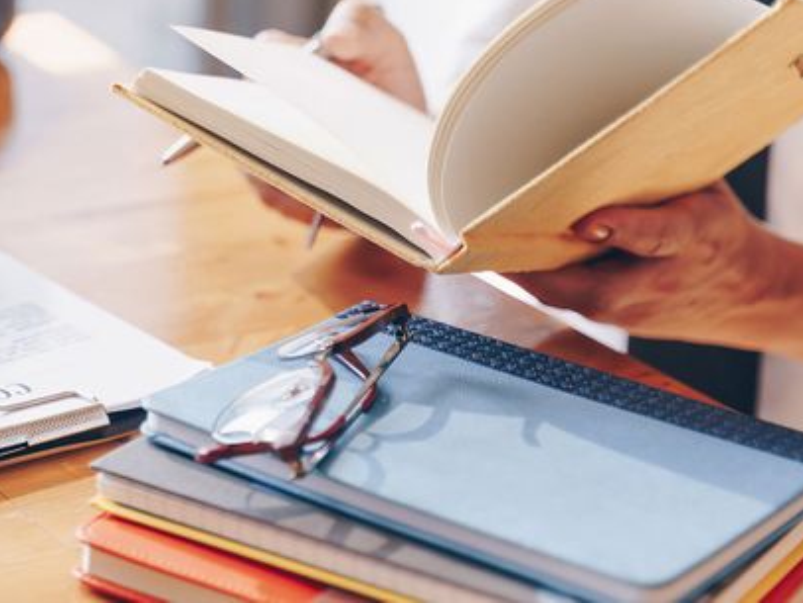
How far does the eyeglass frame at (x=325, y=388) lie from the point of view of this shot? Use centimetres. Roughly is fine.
approximately 85 cm
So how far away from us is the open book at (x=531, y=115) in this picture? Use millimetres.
approximately 959 mm
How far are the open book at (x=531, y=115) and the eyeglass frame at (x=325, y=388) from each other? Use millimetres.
approximately 169 mm
